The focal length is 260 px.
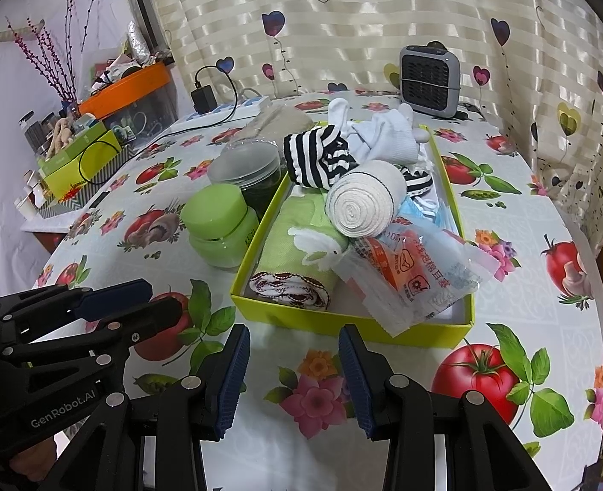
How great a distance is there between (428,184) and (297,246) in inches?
5.54

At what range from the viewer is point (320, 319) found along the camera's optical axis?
0.152 meters

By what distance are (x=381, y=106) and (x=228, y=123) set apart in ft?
1.062

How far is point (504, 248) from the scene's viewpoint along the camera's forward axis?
18.5 cm

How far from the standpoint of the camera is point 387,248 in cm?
14.6

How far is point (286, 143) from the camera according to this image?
186 millimetres

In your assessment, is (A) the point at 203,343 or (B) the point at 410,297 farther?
(A) the point at 203,343

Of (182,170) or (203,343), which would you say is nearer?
(203,343)

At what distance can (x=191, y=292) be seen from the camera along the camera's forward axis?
21.2 cm

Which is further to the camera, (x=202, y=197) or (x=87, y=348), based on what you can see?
(x=202, y=197)

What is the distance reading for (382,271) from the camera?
0.446 feet

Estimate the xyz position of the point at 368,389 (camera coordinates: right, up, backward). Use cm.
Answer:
(2.2, -4.5, -7.2)

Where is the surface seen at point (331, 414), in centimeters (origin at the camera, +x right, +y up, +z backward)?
(1.9, -9.7, -13.0)

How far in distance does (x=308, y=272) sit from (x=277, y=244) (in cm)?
3.6

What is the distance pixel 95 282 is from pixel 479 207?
1.455ft

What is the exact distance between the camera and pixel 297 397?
140mm

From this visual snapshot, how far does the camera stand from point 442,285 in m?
0.130
